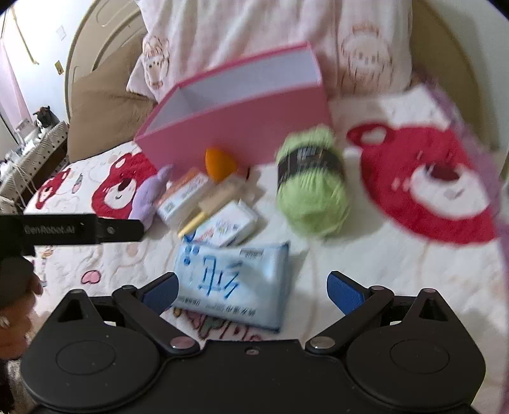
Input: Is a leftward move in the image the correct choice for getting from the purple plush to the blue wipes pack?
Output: no
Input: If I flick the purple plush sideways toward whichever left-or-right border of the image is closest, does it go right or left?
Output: left
